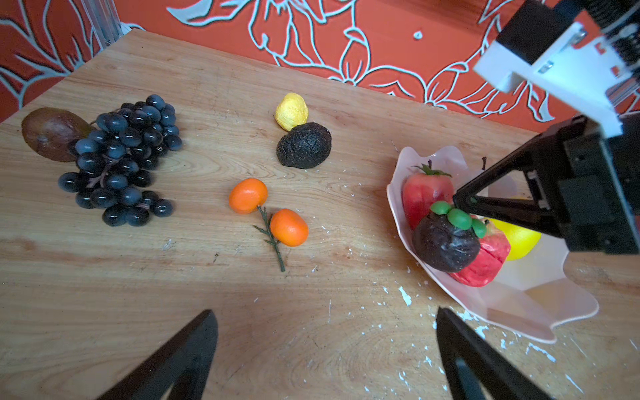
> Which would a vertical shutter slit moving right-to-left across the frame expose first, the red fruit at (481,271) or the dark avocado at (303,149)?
the red fruit
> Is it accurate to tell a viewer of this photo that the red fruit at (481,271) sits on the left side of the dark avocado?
no
